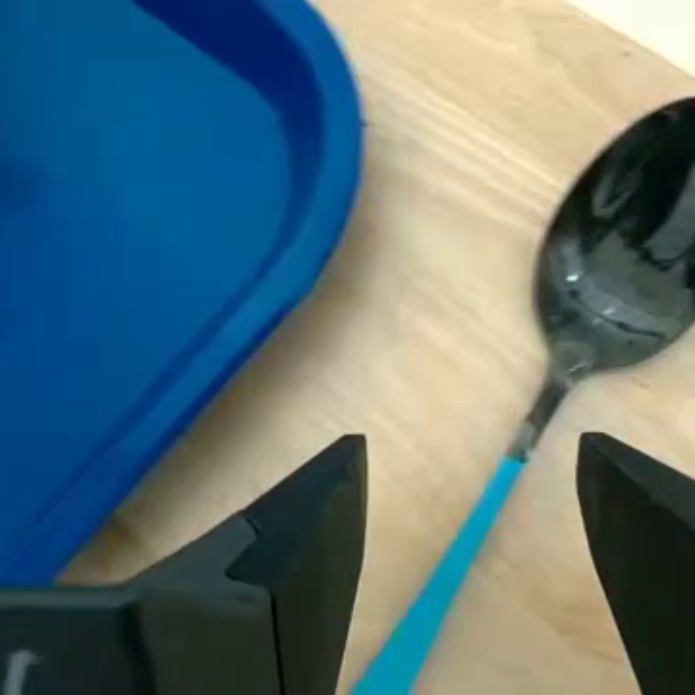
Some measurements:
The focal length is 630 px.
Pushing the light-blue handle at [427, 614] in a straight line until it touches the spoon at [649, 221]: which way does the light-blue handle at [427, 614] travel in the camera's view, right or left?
right
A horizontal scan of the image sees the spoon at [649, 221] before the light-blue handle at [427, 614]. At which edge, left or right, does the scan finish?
left
